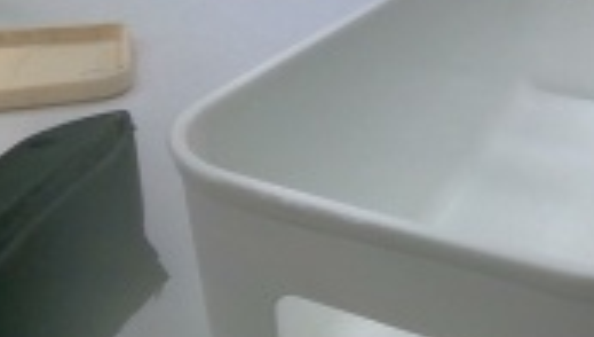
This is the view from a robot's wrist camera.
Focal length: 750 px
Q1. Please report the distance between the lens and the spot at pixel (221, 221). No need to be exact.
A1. 0.14 m

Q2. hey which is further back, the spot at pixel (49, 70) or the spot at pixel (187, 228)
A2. the spot at pixel (49, 70)

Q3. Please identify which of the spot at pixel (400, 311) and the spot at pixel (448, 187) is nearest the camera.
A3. the spot at pixel (400, 311)

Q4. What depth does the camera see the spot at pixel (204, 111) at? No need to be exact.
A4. 0.15 m

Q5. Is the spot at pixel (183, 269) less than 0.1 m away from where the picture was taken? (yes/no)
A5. no

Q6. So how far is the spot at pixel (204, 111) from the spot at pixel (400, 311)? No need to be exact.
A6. 0.06 m

